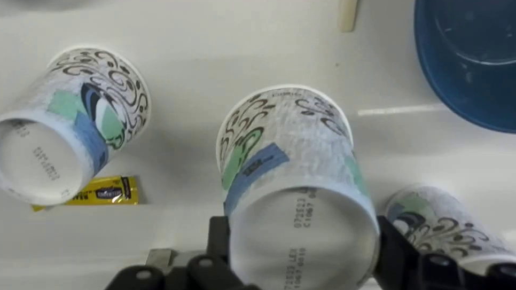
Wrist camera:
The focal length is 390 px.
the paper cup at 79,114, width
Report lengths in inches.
To fit around the paper cup at 79,114, the fingers should spread 2.5 in.
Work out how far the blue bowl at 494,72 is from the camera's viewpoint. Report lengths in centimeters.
The distance from the camera to the blue bowl at 494,72 is 28.4 cm.
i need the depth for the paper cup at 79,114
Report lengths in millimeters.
The camera sees the paper cup at 79,114 at a depth of 236 mm.
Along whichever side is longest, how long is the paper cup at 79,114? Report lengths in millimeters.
At full length, the paper cup at 79,114 measures close to 131 mm.
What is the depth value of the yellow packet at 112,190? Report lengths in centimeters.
In this image, the depth of the yellow packet at 112,190 is roughly 36.8 cm.
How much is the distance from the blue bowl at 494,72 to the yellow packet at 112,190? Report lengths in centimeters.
Between the blue bowl at 494,72 and the yellow packet at 112,190, the distance is 32.4 cm.
